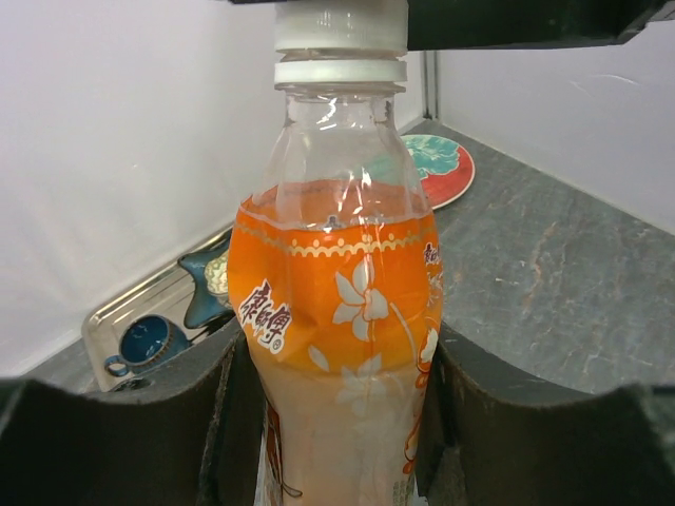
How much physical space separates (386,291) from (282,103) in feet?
2.25

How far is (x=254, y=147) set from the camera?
714mm

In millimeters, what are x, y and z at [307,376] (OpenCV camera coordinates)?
(-8, 25, 85)

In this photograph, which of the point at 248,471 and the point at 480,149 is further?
the point at 480,149

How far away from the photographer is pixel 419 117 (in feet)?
3.01

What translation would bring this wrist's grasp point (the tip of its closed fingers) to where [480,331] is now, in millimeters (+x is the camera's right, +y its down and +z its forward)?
(184, 84, 399)

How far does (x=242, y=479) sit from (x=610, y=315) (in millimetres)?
569

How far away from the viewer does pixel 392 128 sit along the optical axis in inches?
3.90

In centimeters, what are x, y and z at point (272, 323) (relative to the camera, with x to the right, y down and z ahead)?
(-1.5, 1.5, 8.8)

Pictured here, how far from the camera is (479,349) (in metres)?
0.10

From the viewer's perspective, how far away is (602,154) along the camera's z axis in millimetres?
659

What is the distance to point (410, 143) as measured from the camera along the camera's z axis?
80.6 centimetres

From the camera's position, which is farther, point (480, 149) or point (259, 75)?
point (480, 149)

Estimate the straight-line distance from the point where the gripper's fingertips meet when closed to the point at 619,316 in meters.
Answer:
0.52

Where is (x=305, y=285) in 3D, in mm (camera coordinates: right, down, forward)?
(-8, 6, 83)

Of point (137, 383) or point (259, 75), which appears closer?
point (137, 383)

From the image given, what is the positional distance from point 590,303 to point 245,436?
0.57m

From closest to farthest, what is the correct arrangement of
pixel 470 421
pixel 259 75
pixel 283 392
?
1. pixel 470 421
2. pixel 283 392
3. pixel 259 75

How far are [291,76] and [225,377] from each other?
0.214 ft

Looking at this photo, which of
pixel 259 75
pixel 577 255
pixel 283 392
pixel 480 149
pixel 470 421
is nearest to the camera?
pixel 470 421

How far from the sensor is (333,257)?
0.08 meters

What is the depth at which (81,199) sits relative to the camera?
589 mm

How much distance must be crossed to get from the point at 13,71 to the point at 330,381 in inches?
23.38

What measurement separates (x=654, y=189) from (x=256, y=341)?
73.2 cm

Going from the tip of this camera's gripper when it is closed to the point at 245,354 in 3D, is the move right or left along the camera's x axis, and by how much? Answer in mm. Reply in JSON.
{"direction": "left", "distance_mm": 22}

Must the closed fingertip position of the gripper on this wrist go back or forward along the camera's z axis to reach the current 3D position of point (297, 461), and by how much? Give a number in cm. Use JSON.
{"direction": "back", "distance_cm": 5.3}

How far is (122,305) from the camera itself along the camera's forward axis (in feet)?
2.27
